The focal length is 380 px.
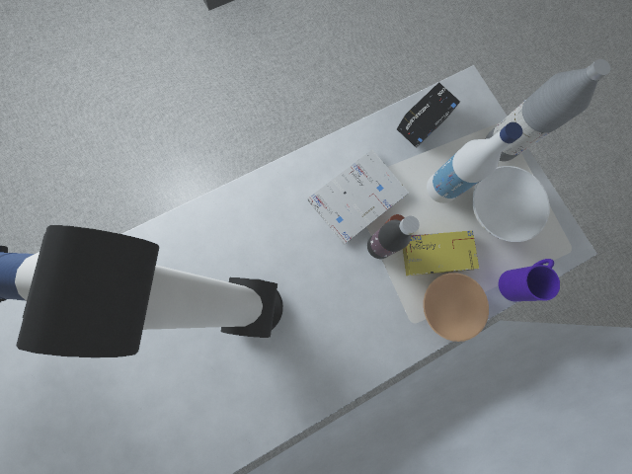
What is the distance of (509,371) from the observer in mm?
1059

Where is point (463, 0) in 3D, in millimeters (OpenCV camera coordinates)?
(700, -1121, 1806)

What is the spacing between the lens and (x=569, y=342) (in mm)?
1040

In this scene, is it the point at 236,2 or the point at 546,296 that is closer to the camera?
the point at 546,296

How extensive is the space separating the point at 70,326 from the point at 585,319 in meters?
1.825

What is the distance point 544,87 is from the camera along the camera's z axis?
72.8cm

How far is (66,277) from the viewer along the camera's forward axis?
297mm

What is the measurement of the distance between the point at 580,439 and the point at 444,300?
0.335 m

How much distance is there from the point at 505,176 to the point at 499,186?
2.7 cm

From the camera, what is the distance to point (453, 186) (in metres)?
0.803

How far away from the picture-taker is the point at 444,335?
83.0 cm

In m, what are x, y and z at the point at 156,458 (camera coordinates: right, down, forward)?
(-0.322, 0.448, 0.769)

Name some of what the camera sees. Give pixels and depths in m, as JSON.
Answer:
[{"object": "bottle", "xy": [471, 164], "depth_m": 0.716}, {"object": "box", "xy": [428, 115], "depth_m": 0.867}]

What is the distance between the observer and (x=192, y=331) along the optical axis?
819 millimetres

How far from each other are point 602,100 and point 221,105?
1730 mm

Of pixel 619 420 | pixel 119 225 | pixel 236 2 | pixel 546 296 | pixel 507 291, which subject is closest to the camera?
pixel 619 420

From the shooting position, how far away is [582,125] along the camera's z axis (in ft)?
5.652

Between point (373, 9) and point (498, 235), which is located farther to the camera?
point (373, 9)
